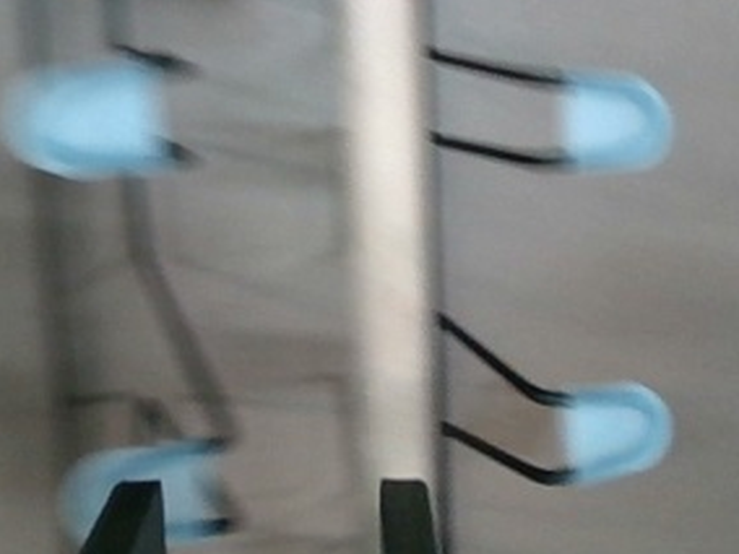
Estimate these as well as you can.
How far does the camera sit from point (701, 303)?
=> 403 millimetres
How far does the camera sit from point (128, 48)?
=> 327 millimetres
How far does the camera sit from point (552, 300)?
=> 385 millimetres
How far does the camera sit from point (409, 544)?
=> 144 millimetres
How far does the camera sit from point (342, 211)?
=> 357 millimetres
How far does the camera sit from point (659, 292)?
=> 397 millimetres
